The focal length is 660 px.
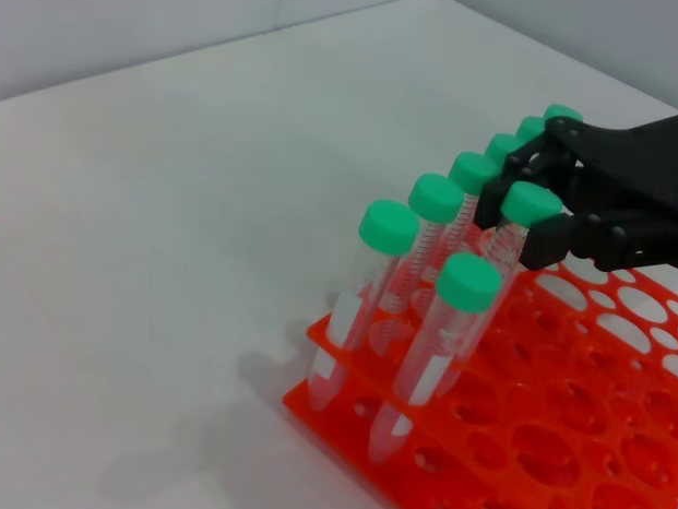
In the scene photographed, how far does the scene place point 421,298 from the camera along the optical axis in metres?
0.308

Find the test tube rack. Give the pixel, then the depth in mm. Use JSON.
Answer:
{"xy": [557, 429], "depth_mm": 280}

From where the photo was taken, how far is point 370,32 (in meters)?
0.722

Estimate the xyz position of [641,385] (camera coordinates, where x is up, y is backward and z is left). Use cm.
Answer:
(-6.6, -34.0, -15.2)

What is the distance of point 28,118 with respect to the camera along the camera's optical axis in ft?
1.378

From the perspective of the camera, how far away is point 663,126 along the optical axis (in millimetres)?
277

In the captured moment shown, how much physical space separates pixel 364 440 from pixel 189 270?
0.134 m

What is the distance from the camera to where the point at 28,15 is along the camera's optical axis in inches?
16.82

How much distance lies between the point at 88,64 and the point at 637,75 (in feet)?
2.218

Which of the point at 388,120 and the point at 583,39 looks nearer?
the point at 388,120

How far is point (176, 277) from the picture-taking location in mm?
349

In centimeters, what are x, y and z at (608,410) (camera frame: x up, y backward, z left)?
(-7.2, -31.1, -12.4)

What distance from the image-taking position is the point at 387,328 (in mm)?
295

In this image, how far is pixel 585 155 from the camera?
0.870 ft

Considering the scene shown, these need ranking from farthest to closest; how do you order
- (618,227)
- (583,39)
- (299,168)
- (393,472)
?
(583,39), (299,168), (393,472), (618,227)

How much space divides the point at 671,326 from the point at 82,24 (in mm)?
431

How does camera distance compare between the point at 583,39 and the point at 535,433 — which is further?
the point at 583,39

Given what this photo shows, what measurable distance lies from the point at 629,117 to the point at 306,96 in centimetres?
40.5
